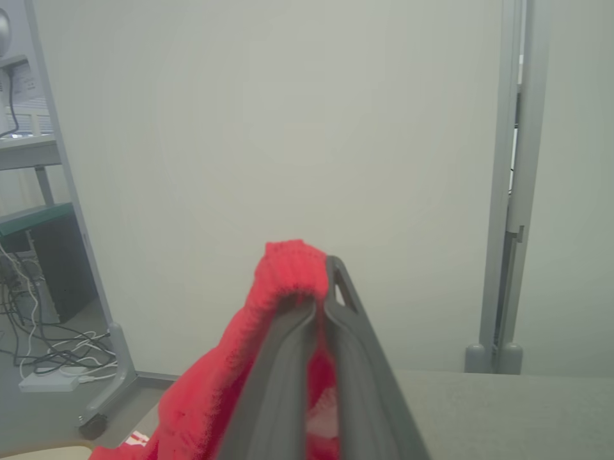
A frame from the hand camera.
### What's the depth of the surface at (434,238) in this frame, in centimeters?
60.6 cm

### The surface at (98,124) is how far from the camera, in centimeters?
74.9 cm

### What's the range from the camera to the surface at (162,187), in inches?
29.3 in

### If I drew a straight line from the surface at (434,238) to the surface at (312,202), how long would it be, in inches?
10.1 in

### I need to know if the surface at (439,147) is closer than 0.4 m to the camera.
no

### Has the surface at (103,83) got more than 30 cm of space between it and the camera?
yes

